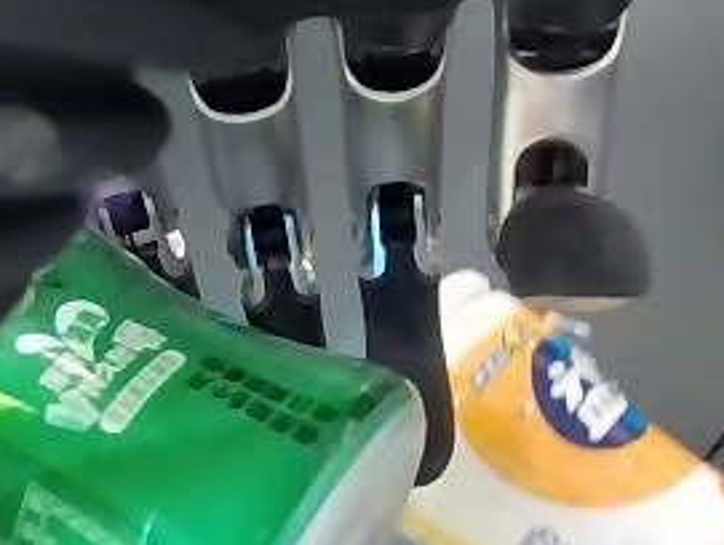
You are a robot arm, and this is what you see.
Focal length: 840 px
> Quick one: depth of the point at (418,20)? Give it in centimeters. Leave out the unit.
9.5
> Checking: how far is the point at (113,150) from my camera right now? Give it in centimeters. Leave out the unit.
6.6
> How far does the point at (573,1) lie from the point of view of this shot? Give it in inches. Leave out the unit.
3.7
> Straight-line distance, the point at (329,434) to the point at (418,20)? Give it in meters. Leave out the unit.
0.047
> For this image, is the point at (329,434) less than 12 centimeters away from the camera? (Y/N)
Y
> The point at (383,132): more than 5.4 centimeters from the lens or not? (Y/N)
Y
